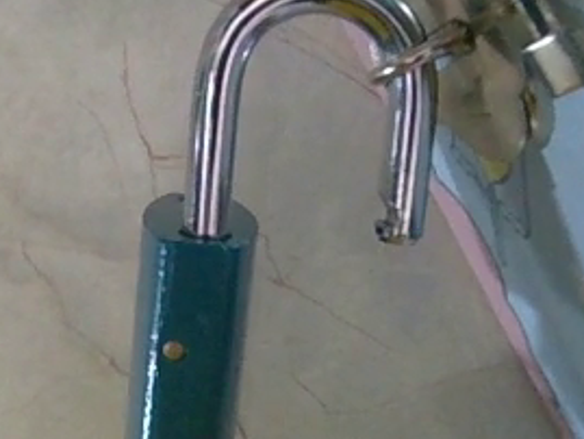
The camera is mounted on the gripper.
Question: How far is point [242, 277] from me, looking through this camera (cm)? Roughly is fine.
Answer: 8 cm

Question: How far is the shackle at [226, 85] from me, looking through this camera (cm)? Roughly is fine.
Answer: 7 cm

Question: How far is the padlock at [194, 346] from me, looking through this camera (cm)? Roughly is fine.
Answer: 7 cm

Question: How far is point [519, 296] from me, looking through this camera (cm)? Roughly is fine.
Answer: 11 cm

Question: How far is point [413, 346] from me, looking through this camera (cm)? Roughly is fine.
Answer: 12 cm

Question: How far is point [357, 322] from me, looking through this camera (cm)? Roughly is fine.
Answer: 12 cm

